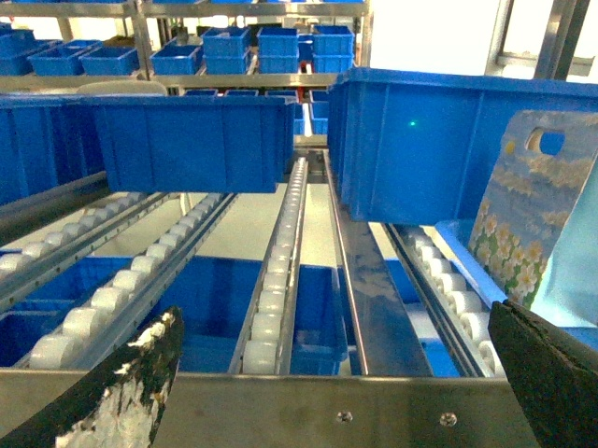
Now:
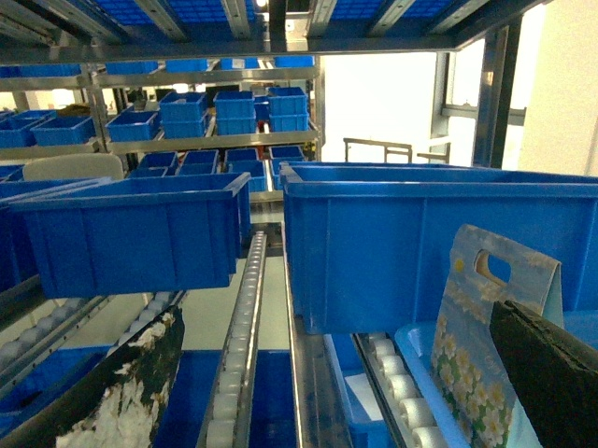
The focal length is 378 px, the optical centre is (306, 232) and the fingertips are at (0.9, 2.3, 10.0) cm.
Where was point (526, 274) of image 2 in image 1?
[581, 136]
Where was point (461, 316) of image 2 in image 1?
[505, 196]
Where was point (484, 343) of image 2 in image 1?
[527, 213]
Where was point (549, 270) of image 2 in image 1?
out of view
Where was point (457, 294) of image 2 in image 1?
[504, 176]
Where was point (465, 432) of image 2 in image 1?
[501, 289]
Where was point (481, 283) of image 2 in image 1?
[531, 158]
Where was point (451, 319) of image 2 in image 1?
[495, 201]
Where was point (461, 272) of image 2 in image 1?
[511, 153]
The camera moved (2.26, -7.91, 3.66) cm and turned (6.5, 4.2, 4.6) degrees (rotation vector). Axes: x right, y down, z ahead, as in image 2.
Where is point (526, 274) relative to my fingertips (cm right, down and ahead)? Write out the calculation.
In image 1: (581, 136)
Lens distortion: small
With the camera's turn undone = (581, 136) rotated by (-6.5, -4.2, -4.6) degrees = (529, 165)
Parallax in y = 165 - 274 = -109 px
Pixels from centre = 165 - 232 = -67 px
Depth = (focal length · move down - pixels from centre · move ahead) / parallax = (378 · (-7.91) - (-67) · 3.66) / (-109) = (-2989.98 - (-245.22)) / (-109) = -2744.76 / (-109) = 25.2 cm
Right of the camera ≈ 14.9 cm
Down from the camera ≈ 2.9 cm
From the fingertips = (right, down, depth) - fingertips = (14.9, 2.9, 25.2) - (0.9, 2.3, 10.0) = (14.0, 0.6, 15.2) cm
Between the fingers? no
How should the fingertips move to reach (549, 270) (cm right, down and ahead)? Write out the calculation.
In image 1: out of view, so can't triangulate
Depth ≈ 22.3 cm
Right of the camera ≈ 14.6 cm
Down from the camera ≈ 2.3 cm
From the fingertips = (right, down, depth) - fingertips = (14.6, 2.3, 22.3) - (0.9, 2.3, 10.0) = (13.7, 0.0, 12.3) cm
Between the fingers? no
